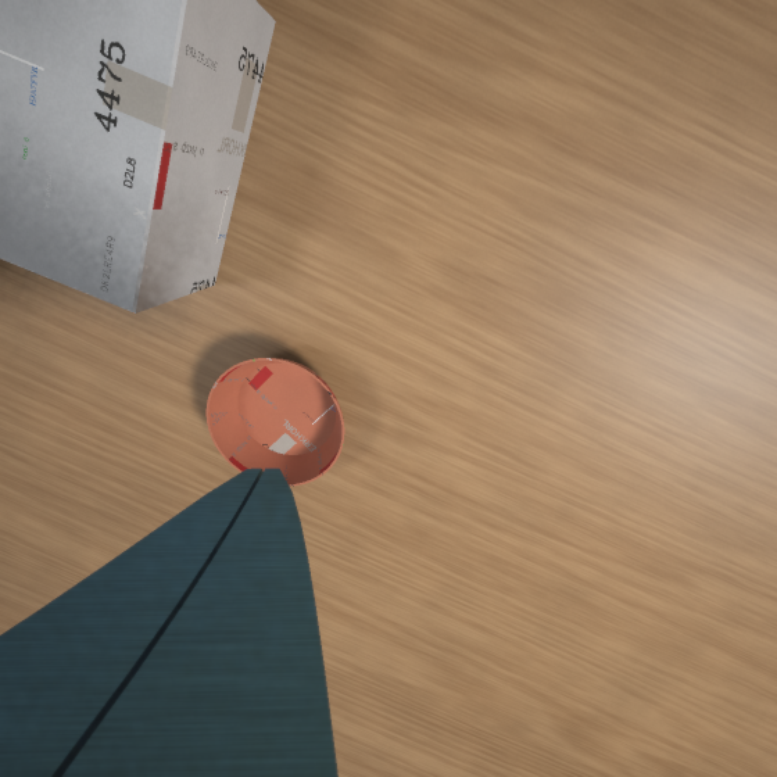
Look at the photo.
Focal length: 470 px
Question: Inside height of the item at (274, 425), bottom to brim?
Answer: About 16 mm.

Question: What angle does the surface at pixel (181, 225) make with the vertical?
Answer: About 0 deg.

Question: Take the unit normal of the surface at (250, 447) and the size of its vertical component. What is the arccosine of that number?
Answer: About 64 deg.

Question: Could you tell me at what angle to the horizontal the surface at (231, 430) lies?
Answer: About 67 deg.

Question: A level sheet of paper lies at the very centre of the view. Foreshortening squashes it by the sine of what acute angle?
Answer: About 67 deg.

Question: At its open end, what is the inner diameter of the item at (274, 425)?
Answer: About 62 mm.

